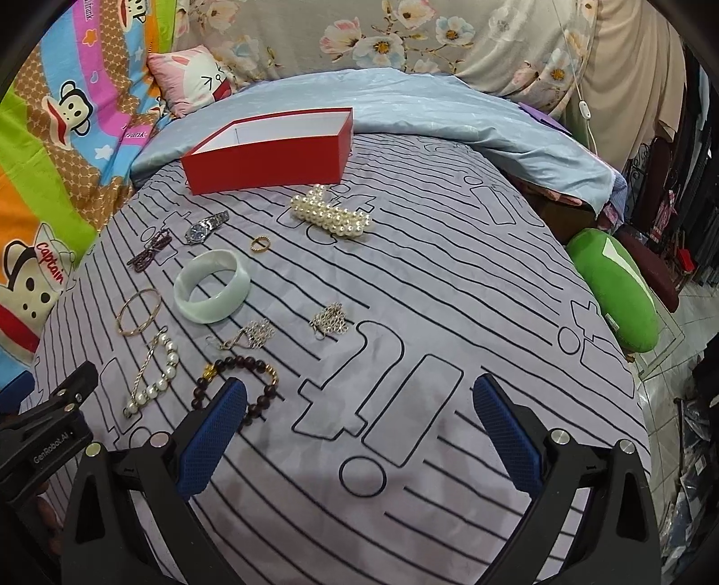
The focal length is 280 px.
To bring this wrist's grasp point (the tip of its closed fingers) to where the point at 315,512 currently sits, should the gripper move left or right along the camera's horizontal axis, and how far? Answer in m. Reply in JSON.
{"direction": "left", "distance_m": 0.026}

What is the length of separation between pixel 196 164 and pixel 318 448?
376 mm

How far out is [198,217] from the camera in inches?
11.75

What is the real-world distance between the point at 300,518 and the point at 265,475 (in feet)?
0.11

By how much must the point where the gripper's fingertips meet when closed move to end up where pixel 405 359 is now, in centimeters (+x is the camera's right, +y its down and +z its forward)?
(2.8, 0.1, 5.2)

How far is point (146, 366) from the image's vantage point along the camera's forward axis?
6.88 inches

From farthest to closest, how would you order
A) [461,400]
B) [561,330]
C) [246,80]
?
[246,80]
[561,330]
[461,400]

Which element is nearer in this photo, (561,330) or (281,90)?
(561,330)

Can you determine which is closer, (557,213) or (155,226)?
(155,226)

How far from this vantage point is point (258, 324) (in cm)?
20.3

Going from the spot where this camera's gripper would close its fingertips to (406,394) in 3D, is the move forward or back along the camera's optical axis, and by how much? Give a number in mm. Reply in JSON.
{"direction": "forward", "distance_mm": 35}

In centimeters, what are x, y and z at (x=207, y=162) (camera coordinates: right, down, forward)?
(-20.7, -19.0, 30.1)

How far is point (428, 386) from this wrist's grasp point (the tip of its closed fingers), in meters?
0.06

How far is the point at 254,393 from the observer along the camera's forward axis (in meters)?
0.17

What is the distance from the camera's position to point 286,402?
164mm

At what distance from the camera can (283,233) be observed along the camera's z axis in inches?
10.64

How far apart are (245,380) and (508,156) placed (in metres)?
0.59

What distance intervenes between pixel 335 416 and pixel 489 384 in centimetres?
9.5

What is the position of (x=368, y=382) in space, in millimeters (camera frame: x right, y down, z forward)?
(5, 50, 171)

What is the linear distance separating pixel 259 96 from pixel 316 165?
74.8 centimetres

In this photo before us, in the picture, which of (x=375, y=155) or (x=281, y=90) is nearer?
(x=375, y=155)

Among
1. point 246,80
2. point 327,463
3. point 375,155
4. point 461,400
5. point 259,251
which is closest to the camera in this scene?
point 327,463

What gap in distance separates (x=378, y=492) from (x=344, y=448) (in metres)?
0.03

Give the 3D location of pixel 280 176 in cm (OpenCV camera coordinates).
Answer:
(-10.4, -16.2, 32.3)

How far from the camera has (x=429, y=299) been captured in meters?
0.21

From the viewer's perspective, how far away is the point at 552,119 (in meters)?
0.76

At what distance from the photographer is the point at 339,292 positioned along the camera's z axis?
22.0cm
